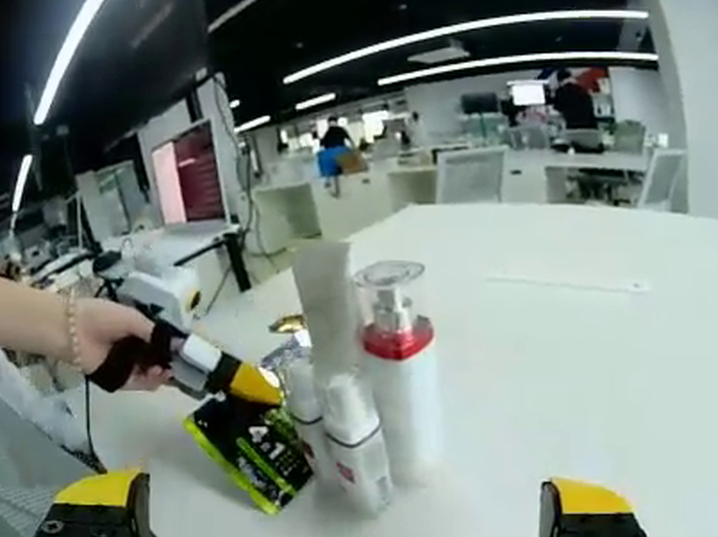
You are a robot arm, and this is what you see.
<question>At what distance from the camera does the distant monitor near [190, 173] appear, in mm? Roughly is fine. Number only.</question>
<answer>787</answer>
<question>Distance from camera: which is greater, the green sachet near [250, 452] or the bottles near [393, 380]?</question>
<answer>green sachet</answer>
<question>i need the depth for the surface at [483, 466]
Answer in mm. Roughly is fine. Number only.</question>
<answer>257</answer>
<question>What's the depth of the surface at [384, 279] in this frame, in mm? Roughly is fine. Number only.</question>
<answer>221</answer>
